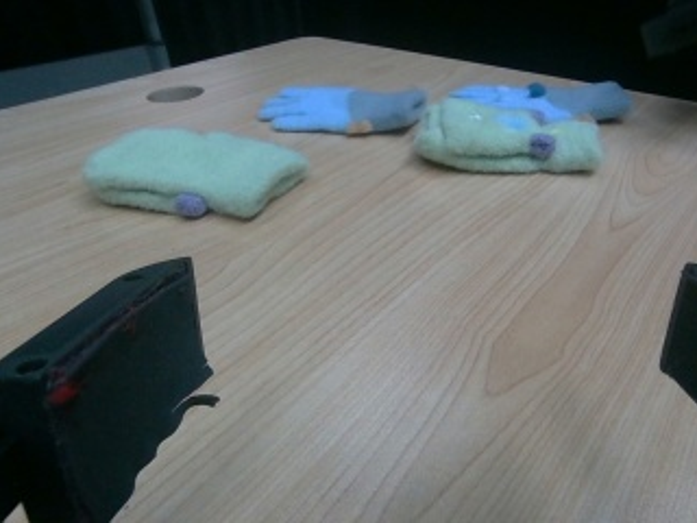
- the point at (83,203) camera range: 28.1 centimetres
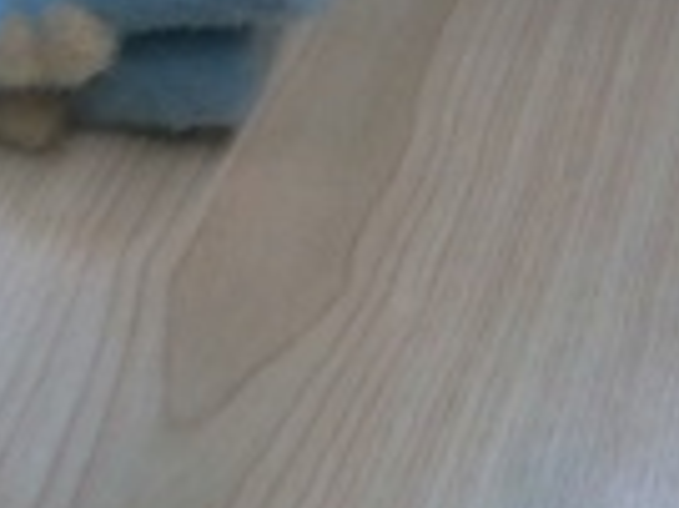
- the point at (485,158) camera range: 17.7 centimetres
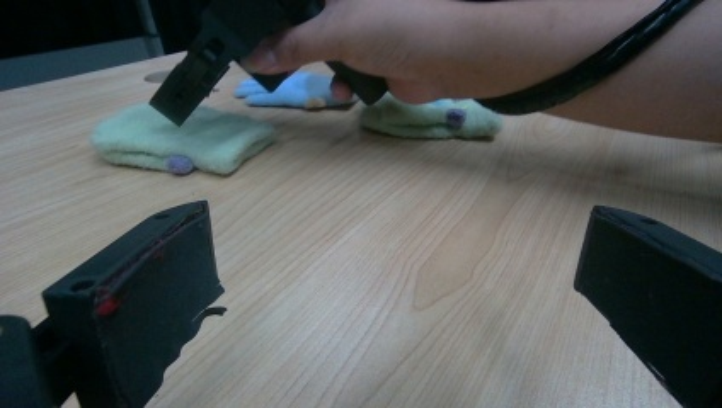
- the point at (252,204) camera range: 22.0 centimetres
